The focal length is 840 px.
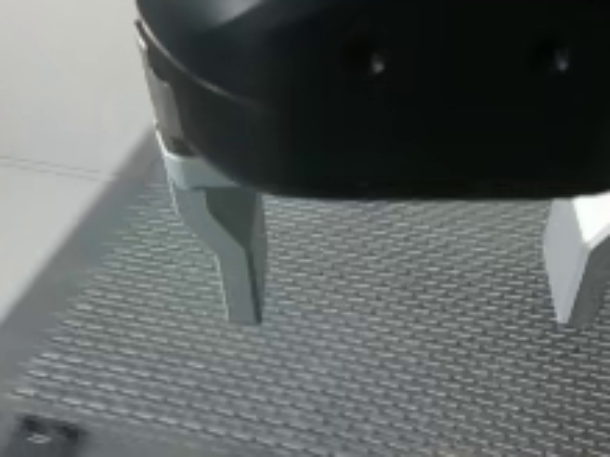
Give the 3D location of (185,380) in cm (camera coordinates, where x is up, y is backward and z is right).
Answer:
(-12.4, -69.0, -9.8)

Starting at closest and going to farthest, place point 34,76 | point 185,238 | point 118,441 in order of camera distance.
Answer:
point 118,441
point 185,238
point 34,76

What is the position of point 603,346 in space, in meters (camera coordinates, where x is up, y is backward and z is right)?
(-0.102, -0.717, 0.257)

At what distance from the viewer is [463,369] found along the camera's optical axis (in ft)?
2.29

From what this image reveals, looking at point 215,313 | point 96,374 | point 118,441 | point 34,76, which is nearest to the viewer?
point 118,441

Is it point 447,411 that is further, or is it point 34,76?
point 34,76

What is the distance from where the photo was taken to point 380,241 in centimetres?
82.8

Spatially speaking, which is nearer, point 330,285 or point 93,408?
point 93,408

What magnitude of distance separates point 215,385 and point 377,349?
0.14m

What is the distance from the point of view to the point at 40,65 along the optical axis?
1888 mm

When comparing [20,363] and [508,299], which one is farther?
[508,299]

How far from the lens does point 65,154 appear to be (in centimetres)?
203.0

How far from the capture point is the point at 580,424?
2.138 feet

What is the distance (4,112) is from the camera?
2002 millimetres

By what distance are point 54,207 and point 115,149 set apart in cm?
19.7

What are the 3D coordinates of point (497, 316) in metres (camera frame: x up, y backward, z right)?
(-0.078, -0.746, 0.172)

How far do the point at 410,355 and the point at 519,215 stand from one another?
230 mm

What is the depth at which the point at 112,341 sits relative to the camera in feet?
2.38

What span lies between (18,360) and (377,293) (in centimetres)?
31.3

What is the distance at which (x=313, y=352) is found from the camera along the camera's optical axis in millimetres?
713

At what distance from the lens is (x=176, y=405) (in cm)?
66.9

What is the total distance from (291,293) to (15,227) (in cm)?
133.4

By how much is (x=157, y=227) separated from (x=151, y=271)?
0.218 ft
